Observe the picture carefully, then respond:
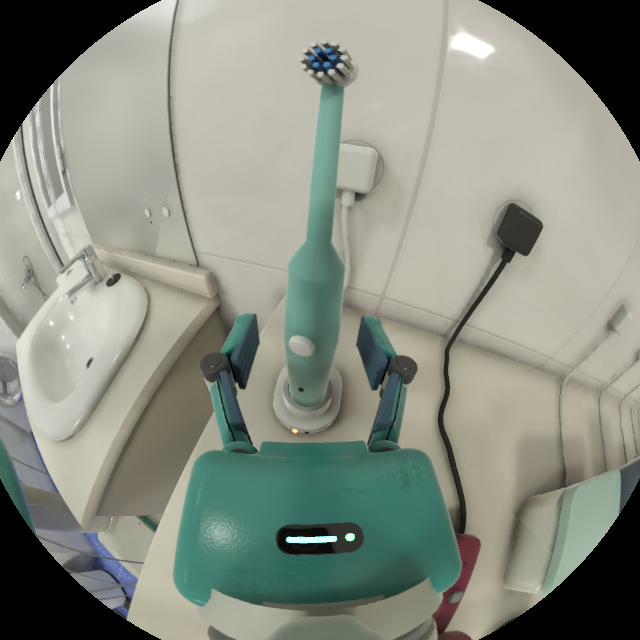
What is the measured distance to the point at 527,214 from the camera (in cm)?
10.2

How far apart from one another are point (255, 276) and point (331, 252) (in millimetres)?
244

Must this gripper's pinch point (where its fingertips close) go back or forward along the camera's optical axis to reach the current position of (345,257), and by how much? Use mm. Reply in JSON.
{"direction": "forward", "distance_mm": 80}

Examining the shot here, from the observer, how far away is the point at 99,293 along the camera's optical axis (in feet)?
1.021

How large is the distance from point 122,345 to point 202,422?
255mm

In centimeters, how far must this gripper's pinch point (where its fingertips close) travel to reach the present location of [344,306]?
15.3

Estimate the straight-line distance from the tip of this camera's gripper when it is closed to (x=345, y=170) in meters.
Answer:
0.132

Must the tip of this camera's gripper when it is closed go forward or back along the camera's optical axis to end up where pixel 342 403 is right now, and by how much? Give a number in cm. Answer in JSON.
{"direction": "forward", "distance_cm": 5.7}

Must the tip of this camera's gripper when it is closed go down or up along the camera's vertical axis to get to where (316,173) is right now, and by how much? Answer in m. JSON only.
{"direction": "up", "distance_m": 0.053}

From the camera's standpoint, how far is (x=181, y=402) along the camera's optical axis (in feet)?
1.049

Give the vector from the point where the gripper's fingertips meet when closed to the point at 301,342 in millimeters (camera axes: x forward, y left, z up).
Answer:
(-44, 1, 2)

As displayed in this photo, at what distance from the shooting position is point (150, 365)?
242 millimetres

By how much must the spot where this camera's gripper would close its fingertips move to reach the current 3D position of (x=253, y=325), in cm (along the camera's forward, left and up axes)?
(-0.9, 3.3, 0.8)

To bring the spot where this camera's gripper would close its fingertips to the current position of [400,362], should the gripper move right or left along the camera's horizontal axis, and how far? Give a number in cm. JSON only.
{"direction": "right", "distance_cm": 4.7}

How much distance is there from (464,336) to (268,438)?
0.871ft

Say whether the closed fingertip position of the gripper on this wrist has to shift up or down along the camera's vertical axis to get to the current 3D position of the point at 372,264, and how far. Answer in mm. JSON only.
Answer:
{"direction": "up", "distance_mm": 72}

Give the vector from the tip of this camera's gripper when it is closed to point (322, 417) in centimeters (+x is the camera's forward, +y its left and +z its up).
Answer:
(3.3, -0.9, -7.1)

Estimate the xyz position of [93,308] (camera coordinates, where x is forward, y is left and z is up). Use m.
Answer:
(0.363, 0.638, 0.032)

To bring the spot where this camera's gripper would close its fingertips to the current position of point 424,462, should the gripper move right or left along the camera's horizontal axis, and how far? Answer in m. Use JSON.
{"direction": "right", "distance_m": 0.036}

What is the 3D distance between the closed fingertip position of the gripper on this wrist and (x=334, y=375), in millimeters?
76
